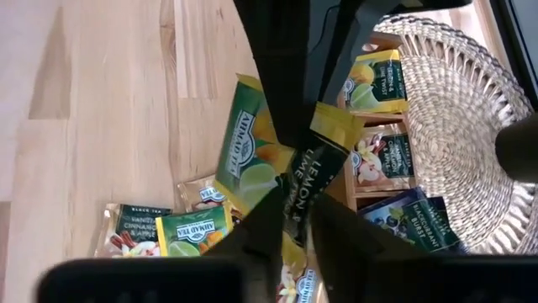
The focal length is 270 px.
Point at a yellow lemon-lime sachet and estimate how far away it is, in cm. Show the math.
Location: (372, 93)
Edge pixels: (366, 54), (375, 112)
Size in pixels = √((375 − 366)² + (112 − 54)²) = 59 px
Physical size ≈ 6.3 cm
Depth = focal length × physical size / size in pixels = 270 × 6.3 / 59 = 28.8 cm
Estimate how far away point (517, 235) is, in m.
0.344
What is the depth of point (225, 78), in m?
0.291
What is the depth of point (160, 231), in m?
0.237
